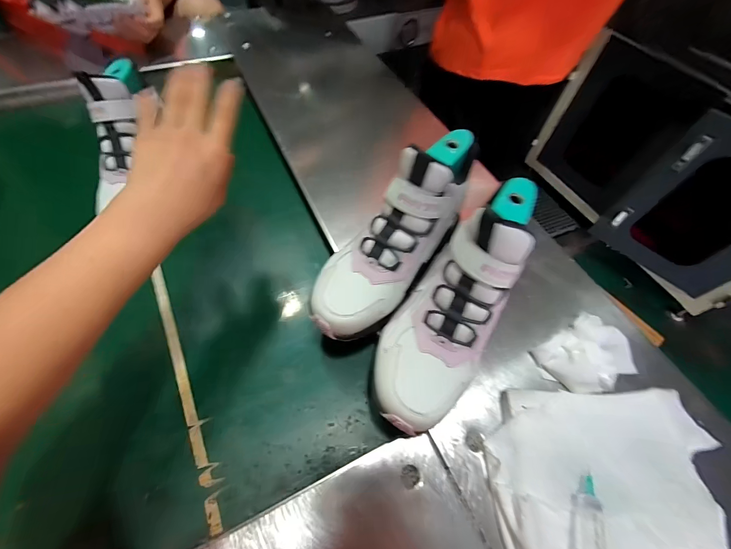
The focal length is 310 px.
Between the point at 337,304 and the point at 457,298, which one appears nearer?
the point at 457,298

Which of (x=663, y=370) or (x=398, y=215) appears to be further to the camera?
(x=663, y=370)

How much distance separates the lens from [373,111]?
101.9 centimetres

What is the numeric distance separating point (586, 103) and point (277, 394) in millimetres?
1556

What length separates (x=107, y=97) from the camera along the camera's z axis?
40.4 cm

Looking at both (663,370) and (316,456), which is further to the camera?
(663,370)

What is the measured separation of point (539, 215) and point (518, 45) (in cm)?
114.6

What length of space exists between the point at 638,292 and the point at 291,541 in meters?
1.661

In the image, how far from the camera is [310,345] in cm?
38.4

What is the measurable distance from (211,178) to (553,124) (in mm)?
1583

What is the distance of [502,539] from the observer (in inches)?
10.59

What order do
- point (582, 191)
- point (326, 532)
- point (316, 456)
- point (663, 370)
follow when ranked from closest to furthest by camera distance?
1. point (326, 532)
2. point (316, 456)
3. point (663, 370)
4. point (582, 191)

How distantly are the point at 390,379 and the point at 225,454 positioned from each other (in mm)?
187

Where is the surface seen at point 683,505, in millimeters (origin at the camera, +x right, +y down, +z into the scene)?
(273, 199, 270)

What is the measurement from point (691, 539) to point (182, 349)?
51.8 centimetres

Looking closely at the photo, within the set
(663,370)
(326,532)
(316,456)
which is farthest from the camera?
(663,370)

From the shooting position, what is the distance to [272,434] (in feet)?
1.074

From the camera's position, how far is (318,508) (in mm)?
285

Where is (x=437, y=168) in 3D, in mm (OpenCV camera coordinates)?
(63, -93, 278)

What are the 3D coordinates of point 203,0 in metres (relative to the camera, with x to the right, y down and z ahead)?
(-0.402, -0.680, 0.780)

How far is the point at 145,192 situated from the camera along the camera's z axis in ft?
0.835

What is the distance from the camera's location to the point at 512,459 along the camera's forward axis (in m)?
0.293

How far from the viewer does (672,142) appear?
0.957 meters
